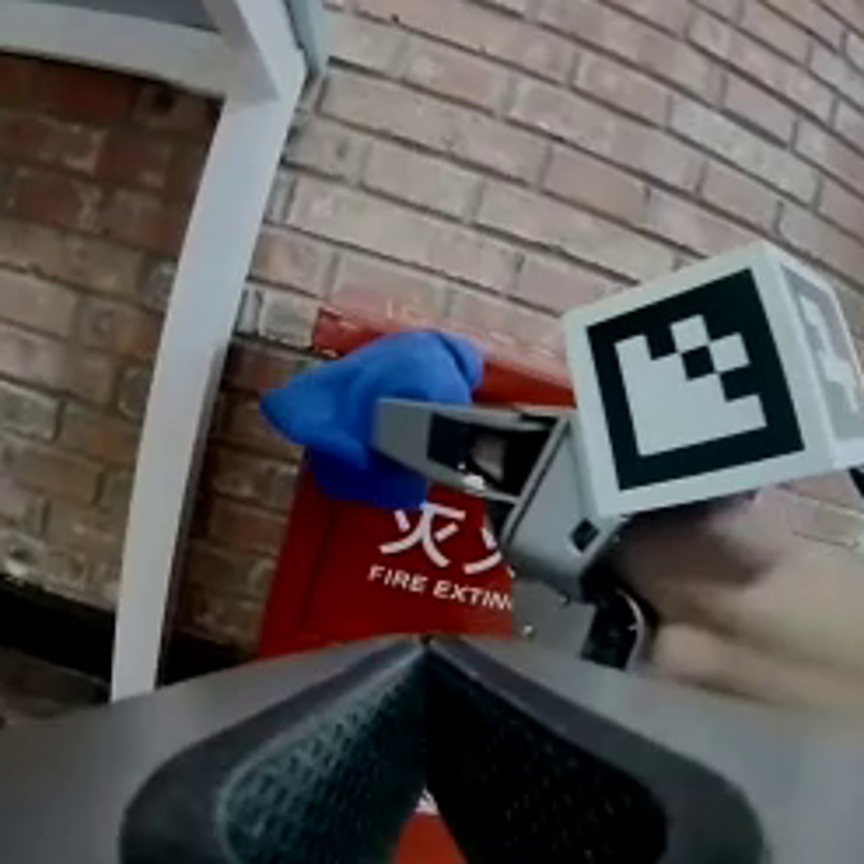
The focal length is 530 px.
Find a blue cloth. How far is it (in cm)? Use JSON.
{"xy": [323, 411], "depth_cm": 26.3}
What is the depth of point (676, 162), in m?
0.547
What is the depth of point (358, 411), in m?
0.256
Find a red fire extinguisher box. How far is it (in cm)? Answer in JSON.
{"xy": [362, 571], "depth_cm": 33.0}
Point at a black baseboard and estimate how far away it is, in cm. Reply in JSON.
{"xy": [71, 634], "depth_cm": 53.0}
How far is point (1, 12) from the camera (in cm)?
36.9
